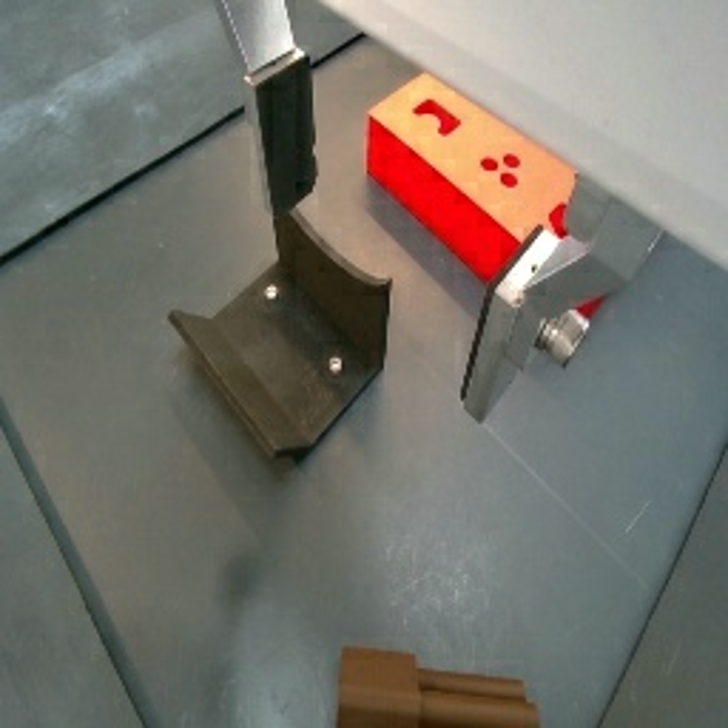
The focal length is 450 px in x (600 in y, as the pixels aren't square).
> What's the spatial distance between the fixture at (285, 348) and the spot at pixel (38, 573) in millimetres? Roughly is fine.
186 mm
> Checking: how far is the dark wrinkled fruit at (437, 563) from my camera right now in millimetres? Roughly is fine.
Dark wrinkled fruit not found
